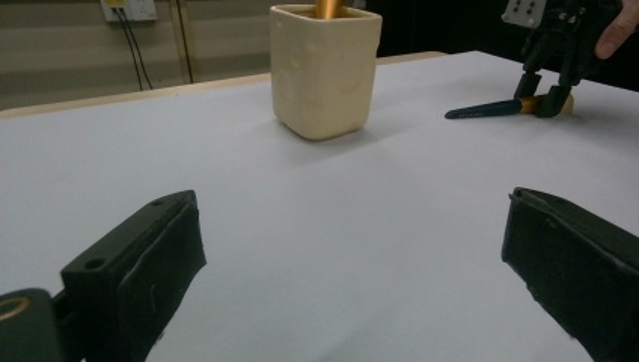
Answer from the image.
1. depth check: pixel (199, 302) vs pixel (256, 254), which is farther
pixel (256, 254)
2. What's the 3D distance pixel (312, 344) to pixel (127, 36)? (Unit: cm) Digits only.
141.0
3. Guess how far pixel (305, 89) is from the lens. (Unit: cm) Digits only.
28.4
4. If I'm looking through this camera, how far away is pixel (312, 344)? (Unit: cm) Digits only.
15.2
